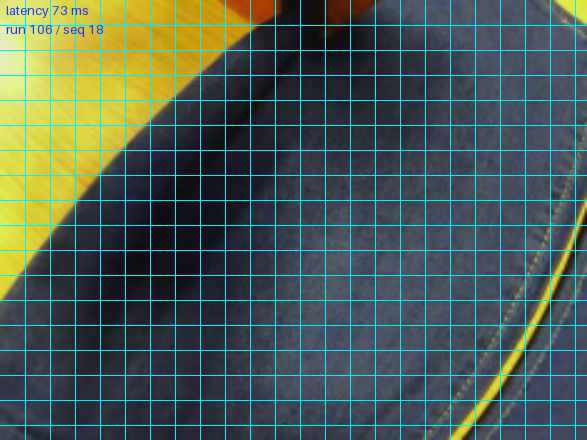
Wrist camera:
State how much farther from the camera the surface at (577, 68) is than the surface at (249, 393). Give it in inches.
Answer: 1 in.
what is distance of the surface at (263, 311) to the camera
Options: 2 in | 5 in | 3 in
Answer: 5 in
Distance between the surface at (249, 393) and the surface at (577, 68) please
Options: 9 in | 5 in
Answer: 9 in
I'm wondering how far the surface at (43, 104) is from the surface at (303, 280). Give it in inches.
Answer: 5 in.
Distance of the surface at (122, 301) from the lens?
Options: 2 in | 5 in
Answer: 5 in
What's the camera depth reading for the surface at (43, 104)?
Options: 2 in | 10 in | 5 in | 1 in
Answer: 5 in
